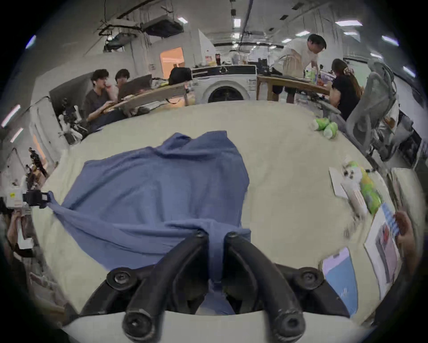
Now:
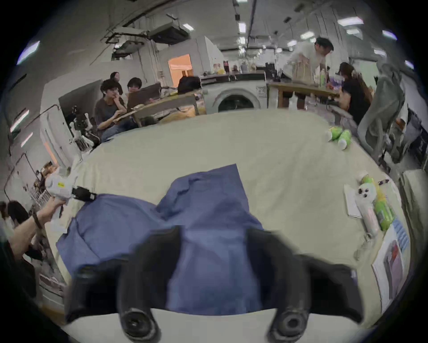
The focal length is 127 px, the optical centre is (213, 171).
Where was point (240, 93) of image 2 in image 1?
[230, 85]
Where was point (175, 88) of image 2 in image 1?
[166, 80]
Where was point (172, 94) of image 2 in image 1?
[163, 85]
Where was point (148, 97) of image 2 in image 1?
[138, 88]
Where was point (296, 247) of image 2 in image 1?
[285, 222]
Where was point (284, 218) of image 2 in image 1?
[271, 195]
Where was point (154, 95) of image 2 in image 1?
[144, 86]
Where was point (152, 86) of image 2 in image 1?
[143, 77]
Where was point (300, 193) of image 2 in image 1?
[286, 173]
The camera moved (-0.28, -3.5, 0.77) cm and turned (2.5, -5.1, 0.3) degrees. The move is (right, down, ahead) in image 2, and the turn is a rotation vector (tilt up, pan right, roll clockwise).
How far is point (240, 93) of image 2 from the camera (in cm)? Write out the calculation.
Match in image 1: (230, 85)
Lens distortion: too large to triangulate
Estimated depth ≈ 98.7 cm
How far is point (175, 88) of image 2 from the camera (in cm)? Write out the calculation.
Match in image 1: (166, 80)
Lens distortion: too large to triangulate
Estimated depth ≈ 113.6 cm
